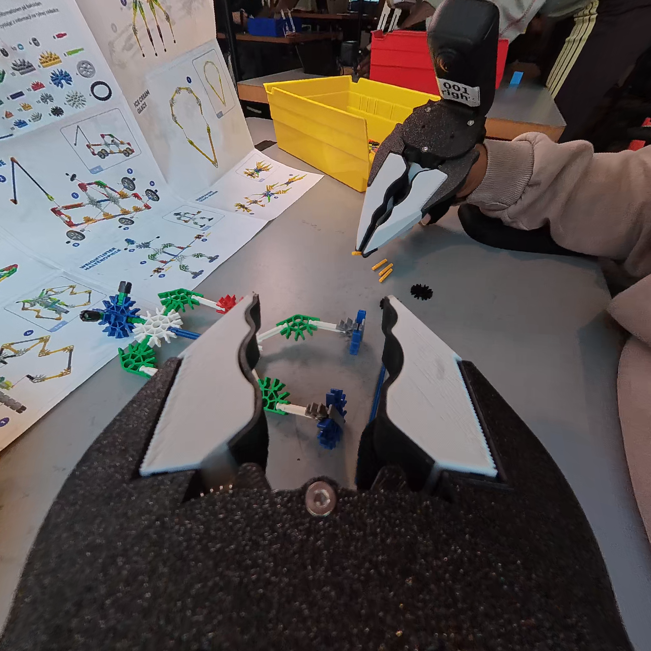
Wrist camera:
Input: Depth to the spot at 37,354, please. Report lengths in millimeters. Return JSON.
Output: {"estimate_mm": 228}
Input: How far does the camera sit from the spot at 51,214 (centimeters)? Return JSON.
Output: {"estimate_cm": 31.6}
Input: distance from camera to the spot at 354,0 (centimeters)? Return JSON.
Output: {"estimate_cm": 414.8}
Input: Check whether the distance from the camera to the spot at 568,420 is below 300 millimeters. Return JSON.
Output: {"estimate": true}
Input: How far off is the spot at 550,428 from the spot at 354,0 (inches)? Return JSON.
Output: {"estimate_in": 251.4}
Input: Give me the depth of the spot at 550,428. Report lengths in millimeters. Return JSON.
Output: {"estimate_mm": 200}
